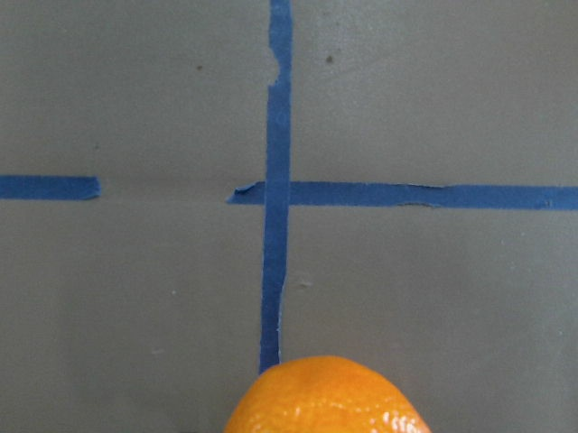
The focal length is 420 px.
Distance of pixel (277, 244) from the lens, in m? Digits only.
0.170
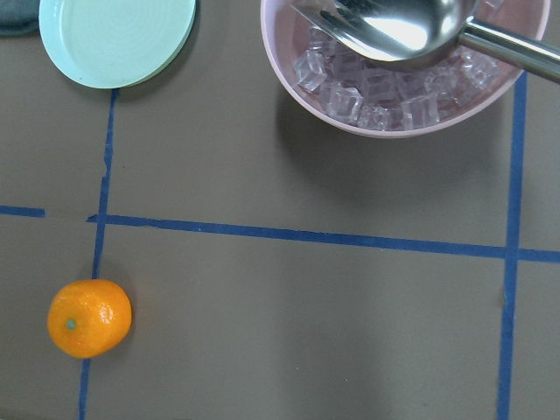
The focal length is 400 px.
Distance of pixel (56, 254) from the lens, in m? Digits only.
0.447
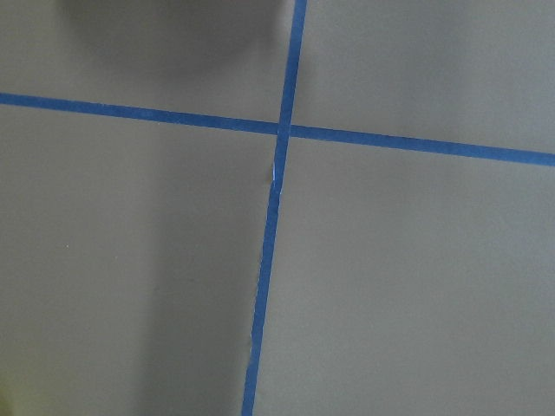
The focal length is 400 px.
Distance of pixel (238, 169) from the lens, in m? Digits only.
0.342
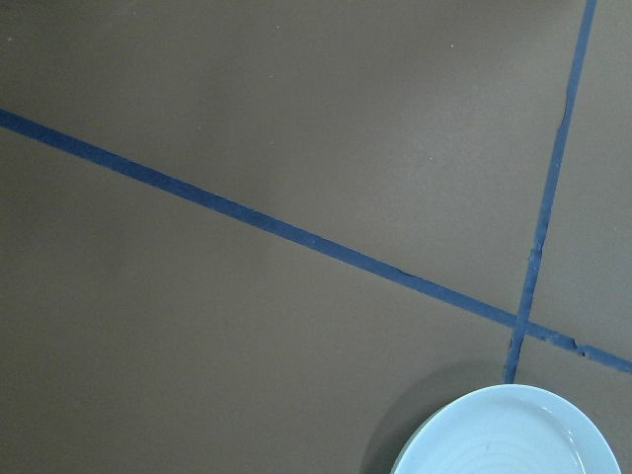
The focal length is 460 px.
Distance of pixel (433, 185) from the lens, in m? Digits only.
0.330
